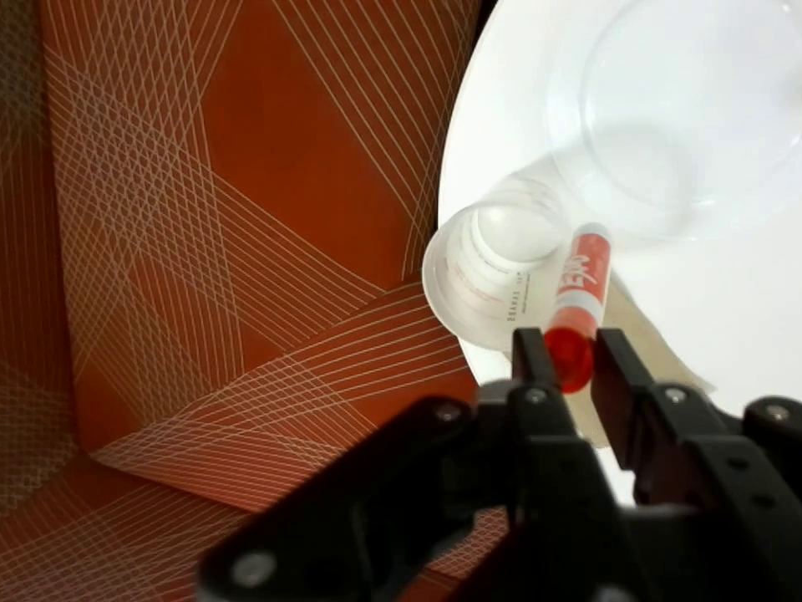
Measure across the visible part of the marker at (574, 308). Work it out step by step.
True span ≈ 1.5 cm
Edge pixels: (555, 305), (602, 314)
Apparent span = √((602 - 555)² + (314 - 305)²) = 48 px
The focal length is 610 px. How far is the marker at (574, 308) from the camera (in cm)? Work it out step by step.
Depth = focal length × true span / apparent span = 610 × 1.5 / 48 = 19.1 cm
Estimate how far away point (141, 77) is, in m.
0.729
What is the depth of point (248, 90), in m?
0.717
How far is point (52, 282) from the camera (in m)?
0.874
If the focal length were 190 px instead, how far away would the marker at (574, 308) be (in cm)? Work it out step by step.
Depth = focal length × true span / apparent span = 190 × 1.5 / 48 = 5.9 cm
